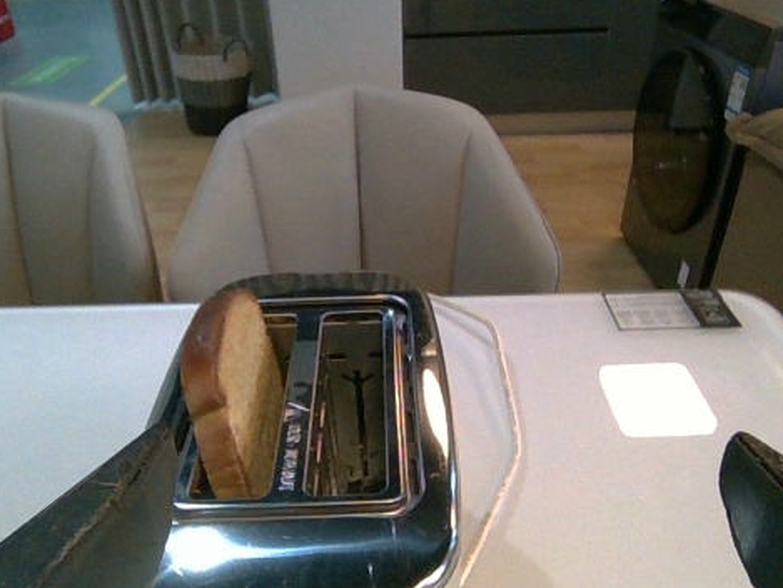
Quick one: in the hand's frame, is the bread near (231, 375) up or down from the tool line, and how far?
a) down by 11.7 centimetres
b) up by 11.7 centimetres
a
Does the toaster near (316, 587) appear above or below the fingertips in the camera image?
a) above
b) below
b
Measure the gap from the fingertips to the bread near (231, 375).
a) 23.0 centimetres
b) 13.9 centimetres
a
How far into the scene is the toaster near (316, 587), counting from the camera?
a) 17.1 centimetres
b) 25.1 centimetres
b
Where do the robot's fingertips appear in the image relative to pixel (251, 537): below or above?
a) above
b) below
a
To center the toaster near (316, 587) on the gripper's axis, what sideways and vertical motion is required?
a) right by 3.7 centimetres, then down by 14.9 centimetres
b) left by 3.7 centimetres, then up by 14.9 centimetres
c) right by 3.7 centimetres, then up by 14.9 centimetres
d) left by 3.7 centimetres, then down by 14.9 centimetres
d
